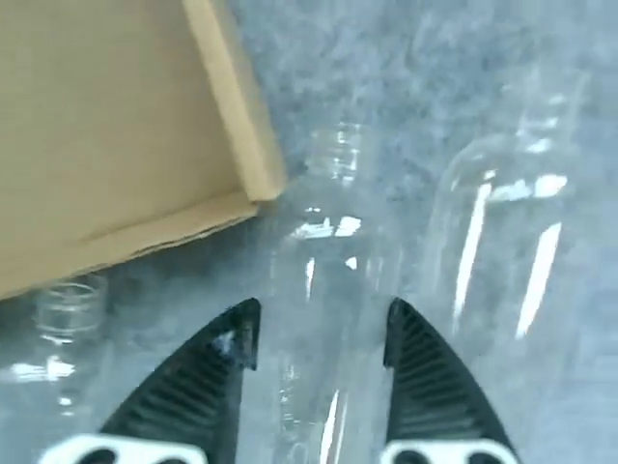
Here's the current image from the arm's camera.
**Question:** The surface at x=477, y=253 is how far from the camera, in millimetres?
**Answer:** ~144 mm

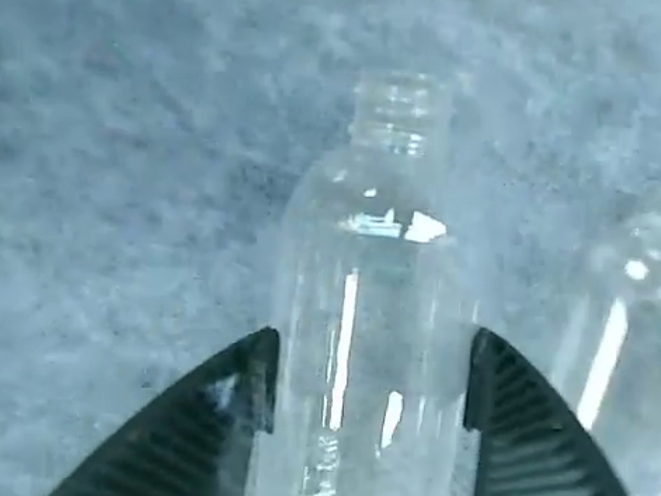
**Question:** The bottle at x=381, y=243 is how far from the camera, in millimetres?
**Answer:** ~136 mm

